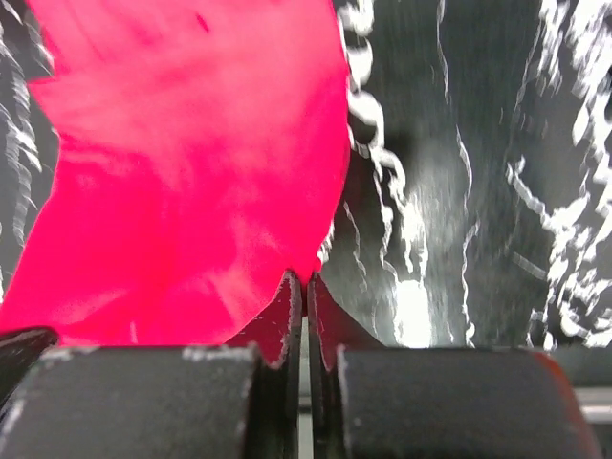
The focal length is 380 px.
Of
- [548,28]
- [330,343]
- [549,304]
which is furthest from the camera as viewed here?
[549,304]

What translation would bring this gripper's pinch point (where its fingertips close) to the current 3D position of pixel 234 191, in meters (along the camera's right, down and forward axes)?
(-0.047, -0.047, 0.095)

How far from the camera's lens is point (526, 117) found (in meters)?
0.227

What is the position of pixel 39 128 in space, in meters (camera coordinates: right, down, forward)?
(-0.213, -0.083, 0.292)

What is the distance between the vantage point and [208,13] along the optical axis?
235 mm

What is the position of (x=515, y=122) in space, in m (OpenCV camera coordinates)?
(0.127, -0.068, 0.229)

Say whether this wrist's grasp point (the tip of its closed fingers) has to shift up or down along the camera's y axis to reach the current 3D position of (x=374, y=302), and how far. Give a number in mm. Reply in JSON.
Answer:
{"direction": "down", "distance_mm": 29}

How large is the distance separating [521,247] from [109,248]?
269 mm

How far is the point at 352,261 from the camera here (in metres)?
0.262

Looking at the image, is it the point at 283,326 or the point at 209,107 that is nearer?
the point at 283,326

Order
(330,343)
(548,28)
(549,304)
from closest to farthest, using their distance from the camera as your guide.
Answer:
1. (330,343)
2. (548,28)
3. (549,304)

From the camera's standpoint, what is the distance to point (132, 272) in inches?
9.58

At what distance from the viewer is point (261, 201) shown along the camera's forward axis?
0.238 m

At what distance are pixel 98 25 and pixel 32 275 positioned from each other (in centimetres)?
17.5

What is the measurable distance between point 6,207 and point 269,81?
0.252m

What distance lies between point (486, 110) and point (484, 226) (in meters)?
0.072

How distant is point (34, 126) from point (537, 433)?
368 millimetres

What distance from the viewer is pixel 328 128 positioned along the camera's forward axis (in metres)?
0.234

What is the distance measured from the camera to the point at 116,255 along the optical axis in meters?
0.246

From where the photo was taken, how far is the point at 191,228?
0.813 feet

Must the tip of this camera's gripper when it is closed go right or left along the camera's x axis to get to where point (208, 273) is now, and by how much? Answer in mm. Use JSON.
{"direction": "left", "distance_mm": 63}

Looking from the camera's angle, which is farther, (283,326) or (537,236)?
(537,236)

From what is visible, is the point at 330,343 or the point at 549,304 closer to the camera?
the point at 330,343

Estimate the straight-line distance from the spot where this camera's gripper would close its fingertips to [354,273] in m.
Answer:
0.118

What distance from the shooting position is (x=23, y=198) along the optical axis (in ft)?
1.003

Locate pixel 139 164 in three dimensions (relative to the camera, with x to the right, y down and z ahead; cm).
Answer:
(-11.8, -4.8, 25.8)

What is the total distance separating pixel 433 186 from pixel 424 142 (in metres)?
0.029
